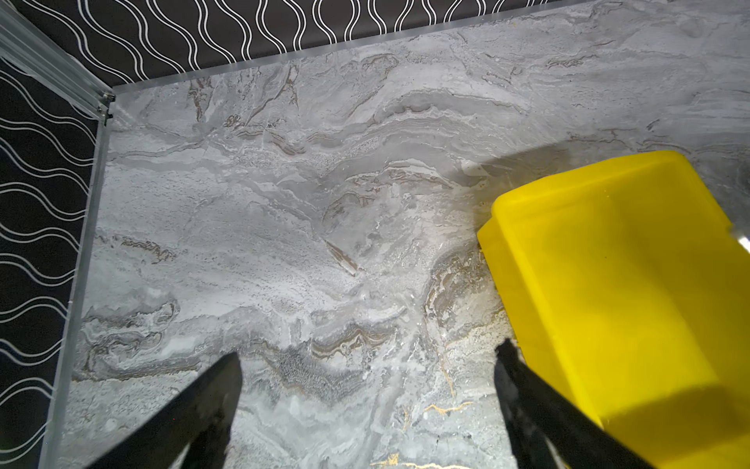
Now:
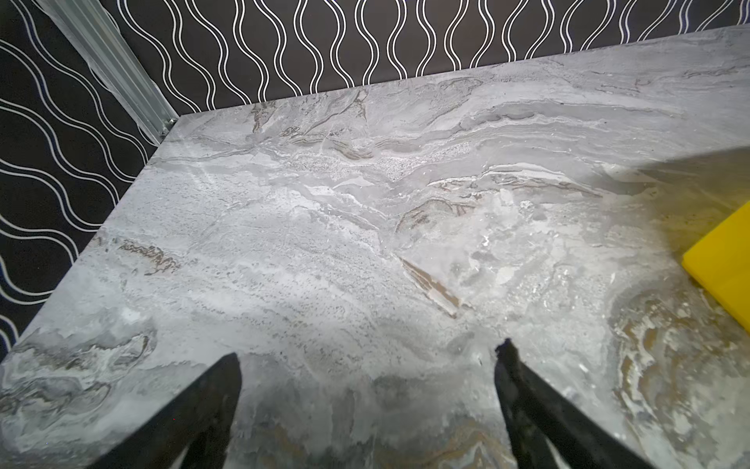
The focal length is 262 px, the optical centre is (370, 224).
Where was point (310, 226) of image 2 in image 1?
[263, 218]
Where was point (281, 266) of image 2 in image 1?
[248, 251]
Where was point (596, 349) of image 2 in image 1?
[420, 286]
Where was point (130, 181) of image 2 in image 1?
[88, 164]
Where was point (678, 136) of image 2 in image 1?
[515, 134]
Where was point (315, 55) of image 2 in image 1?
[241, 22]
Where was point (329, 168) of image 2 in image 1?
[271, 164]
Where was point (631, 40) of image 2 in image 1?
[535, 2]
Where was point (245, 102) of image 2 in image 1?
[178, 70]
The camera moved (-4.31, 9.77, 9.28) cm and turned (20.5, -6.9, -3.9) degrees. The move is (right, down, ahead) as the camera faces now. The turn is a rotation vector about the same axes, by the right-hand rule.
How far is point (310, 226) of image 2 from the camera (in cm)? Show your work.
In image 1: (263, 218)
Lens distortion: small
Without the rotation = (263, 218) rotated by (-20.5, 6.9, 3.9) degrees = (291, 307)
Shift in y = 307 - 226 = 81 px
Pixels from centre = 307 - 224 = 83 px
Depth = (focal length × move down - pixels from centre × move ahead) / shift = (262 × 9.77 - 83 × 9.28) / 81 = (2559.74 - 770.24) / 81 = 1789.5 / 81 = 22.1 cm
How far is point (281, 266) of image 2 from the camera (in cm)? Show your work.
In image 1: (248, 251)
Lens distortion: small
Without the rotation = (248, 251) rotated by (-20.5, 6.9, 3.9) degrees = (270, 342)
Shift in y = 342 - 266 = 76 px
Pixels from centre = 342 - 224 = 118 px
Depth = (focal length × move down - pixels from centre × move ahead) / shift = (262 × 9.77 - 118 × 9.28) / 76 = (2559.74 - 1095.04) / 76 = 1464.7 / 76 = 19.3 cm
